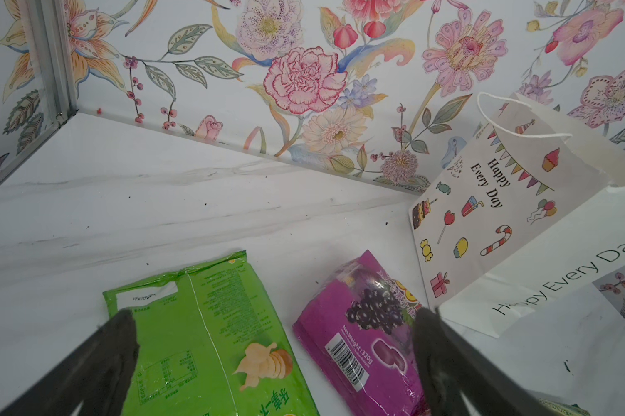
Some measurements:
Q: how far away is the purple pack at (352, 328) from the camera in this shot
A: The purple pack at (352, 328) lies at roughly 31.0 cm from the camera.
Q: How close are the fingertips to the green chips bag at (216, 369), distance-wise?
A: The separation between the fingertips and the green chips bag at (216, 369) measures 23.4 cm.
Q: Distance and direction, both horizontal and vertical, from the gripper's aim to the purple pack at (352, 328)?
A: To line the gripper up with the purple pack at (352, 328), it should move 8.5 cm to the right and 20.1 cm down.
